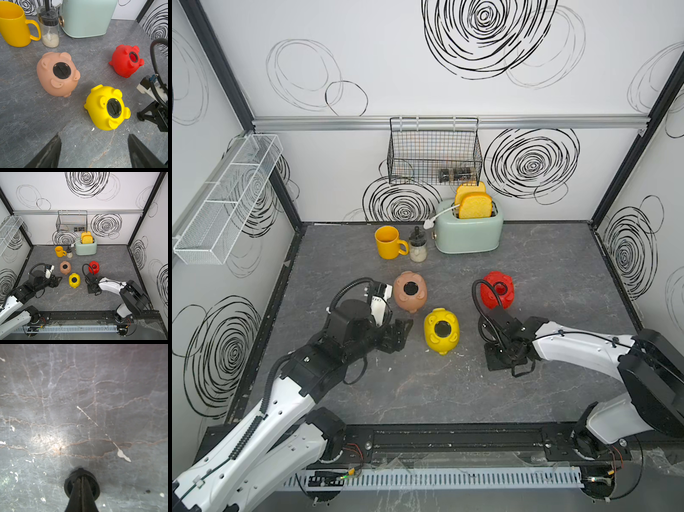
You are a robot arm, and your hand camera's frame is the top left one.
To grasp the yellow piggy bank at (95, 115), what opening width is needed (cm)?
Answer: 9.5 centimeters.
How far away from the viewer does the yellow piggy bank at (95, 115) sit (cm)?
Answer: 23.2 centimeters.
